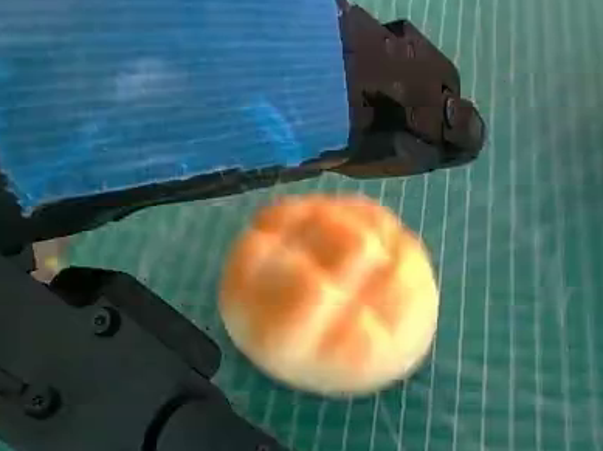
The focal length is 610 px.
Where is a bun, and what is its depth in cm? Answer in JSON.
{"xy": [329, 296], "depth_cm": 18.9}
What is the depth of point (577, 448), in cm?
20.4
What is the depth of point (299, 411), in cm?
21.7
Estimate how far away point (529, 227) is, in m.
0.25
